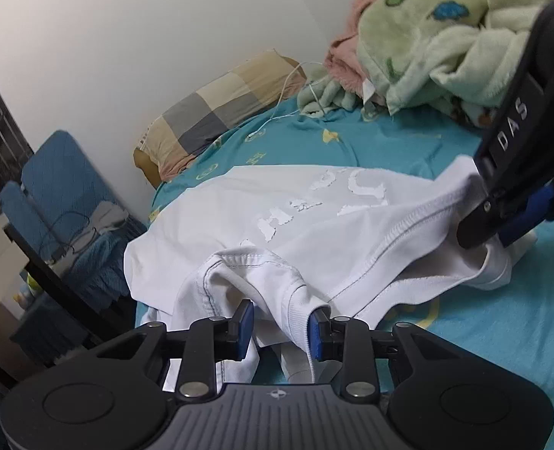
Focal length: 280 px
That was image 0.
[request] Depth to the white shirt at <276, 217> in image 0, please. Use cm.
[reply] approx. 31.6 centimeters
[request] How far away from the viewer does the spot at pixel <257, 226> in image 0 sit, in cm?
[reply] approx. 32.1 centimeters
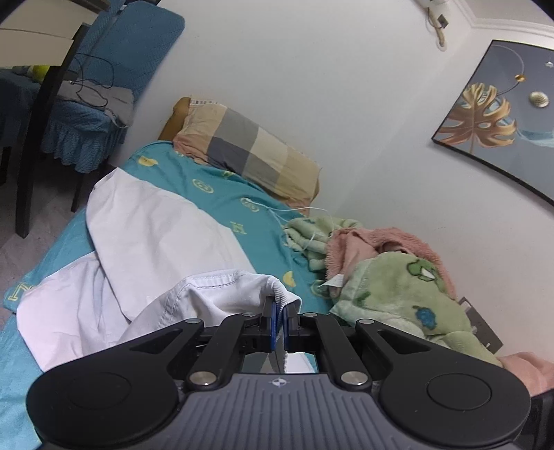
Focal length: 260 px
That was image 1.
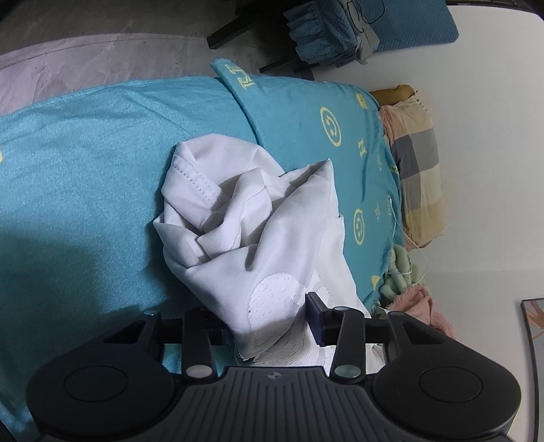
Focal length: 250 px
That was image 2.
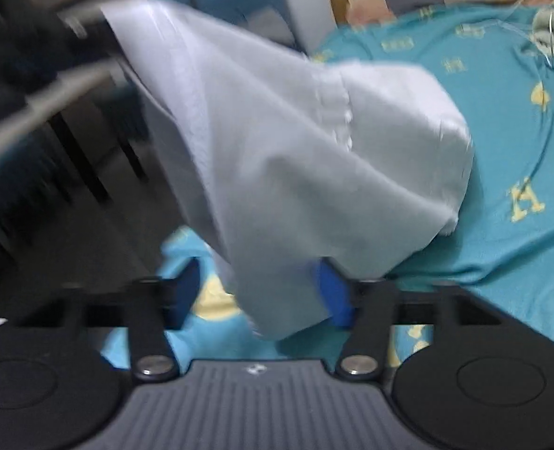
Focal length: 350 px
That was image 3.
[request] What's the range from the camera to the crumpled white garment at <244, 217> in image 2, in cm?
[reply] approx. 13.1 centimeters
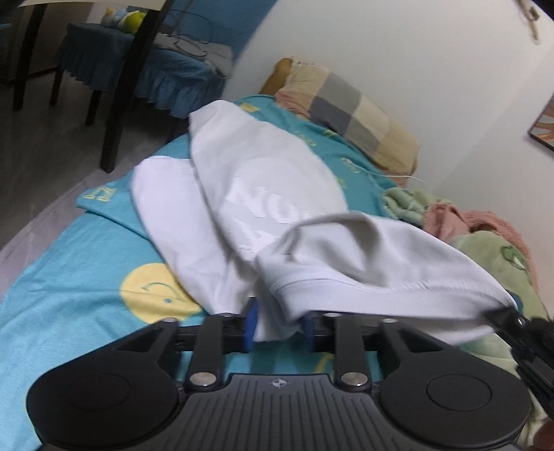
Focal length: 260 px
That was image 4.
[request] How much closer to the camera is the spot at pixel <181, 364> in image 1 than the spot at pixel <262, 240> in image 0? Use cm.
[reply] 23.2 centimeters
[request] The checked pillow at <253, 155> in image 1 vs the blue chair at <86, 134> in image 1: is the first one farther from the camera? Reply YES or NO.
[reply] YES
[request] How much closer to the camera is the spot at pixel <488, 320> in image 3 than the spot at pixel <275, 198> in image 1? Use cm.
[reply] 103.3 centimeters
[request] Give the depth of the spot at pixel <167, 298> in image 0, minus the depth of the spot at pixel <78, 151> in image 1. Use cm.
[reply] -38.0 centimeters
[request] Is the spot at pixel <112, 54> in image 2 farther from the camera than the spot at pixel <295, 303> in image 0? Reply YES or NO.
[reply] YES
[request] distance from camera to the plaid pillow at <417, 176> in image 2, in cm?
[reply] approx. 93.7 centimeters
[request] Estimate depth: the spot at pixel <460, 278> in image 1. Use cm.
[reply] approx. 82.0 centimeters
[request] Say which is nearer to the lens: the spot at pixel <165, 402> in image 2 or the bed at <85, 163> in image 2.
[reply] the spot at pixel <165, 402> in image 2
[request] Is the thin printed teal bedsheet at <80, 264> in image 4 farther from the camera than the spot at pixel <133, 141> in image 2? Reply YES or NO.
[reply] YES
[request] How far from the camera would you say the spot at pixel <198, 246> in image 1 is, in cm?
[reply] approx. 40.0 centimeters
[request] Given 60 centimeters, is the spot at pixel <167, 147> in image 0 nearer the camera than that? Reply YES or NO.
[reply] NO
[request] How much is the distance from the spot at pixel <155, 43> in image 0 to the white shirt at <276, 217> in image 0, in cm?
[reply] approx. 122.7 centimeters
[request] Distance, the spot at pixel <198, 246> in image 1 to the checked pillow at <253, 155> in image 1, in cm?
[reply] approx. 72.8 centimeters
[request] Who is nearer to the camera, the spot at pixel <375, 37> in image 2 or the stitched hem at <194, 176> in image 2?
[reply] the stitched hem at <194, 176> in image 2
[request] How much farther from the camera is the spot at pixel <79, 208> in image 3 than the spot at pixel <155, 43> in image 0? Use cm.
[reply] 49.5 centimeters
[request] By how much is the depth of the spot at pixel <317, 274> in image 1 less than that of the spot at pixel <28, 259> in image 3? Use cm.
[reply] 52.6 centimeters
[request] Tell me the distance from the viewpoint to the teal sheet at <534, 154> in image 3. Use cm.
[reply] approx. 30.7 centimeters
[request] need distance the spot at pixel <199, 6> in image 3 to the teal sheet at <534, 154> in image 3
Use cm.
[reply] approx. 136.6 centimeters
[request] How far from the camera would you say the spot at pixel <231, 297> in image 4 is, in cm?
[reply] approx. 21.6 centimeters
